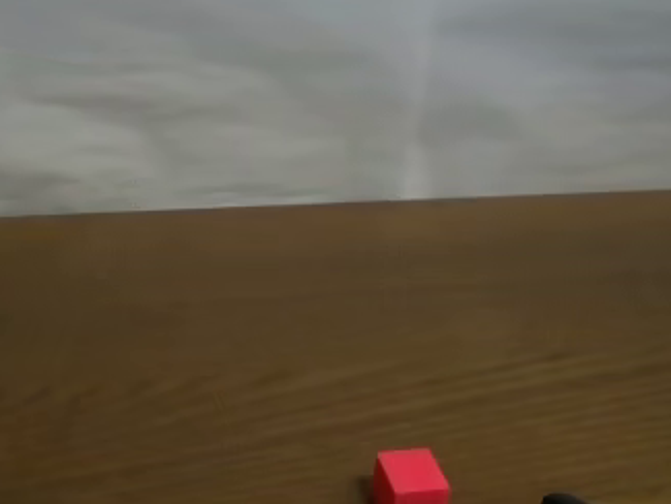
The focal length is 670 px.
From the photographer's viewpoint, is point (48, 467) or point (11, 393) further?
point (11, 393)

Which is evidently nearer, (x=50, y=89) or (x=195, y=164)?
(x=50, y=89)

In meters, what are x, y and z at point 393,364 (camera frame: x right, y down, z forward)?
(0.035, 0.071, 0.434)

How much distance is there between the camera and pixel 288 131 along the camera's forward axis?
63.1 cm

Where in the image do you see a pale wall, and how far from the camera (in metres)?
(170,56), 0.570 metres

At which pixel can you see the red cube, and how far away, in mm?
(413, 488), 308 mm

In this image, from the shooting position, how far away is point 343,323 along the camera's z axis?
0.475 m

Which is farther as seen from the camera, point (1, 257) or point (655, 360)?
point (1, 257)

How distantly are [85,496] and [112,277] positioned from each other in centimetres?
22.5

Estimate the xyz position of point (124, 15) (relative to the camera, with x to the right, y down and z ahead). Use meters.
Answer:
(-0.174, -0.197, 0.542)

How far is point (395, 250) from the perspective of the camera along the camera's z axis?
1.915ft

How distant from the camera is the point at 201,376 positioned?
1.312 feet

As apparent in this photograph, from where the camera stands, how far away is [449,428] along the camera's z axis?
38.6 centimetres

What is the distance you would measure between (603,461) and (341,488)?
0.463ft

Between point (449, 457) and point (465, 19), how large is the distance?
0.413 m

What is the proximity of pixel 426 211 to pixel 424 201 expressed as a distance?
0.098 feet

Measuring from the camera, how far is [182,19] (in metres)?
0.559

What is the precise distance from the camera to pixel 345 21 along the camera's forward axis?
0.601 meters

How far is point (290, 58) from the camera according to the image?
23.66 inches
